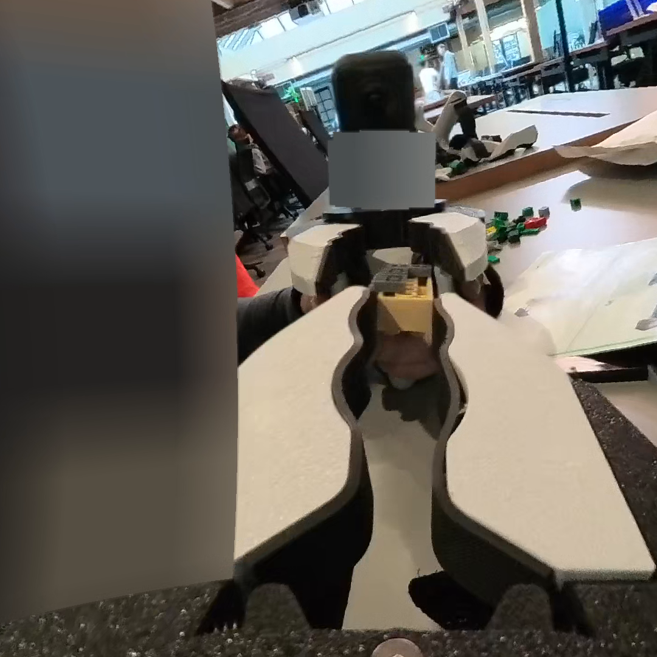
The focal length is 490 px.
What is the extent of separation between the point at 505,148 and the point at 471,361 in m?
0.775

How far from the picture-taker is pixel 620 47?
360.5 cm

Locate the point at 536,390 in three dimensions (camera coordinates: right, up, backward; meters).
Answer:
(0.039, -0.012, -0.087)

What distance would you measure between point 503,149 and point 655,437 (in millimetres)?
681

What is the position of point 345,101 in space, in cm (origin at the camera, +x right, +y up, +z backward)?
(1.2, 12.6, -27.5)

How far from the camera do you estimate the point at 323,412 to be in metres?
0.087

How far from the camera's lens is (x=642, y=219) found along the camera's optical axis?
0.406 metres

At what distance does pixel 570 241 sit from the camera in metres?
0.423

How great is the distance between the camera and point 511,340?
0.332ft

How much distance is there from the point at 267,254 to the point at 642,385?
4.425 metres

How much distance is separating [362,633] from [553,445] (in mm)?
42

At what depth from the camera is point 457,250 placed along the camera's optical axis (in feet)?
0.581

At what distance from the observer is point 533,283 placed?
1.218ft

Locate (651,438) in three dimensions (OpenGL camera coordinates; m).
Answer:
(0.140, -0.048, -0.191)

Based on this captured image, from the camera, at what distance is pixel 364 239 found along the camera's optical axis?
0.811 ft

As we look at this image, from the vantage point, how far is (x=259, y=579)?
0.064 m
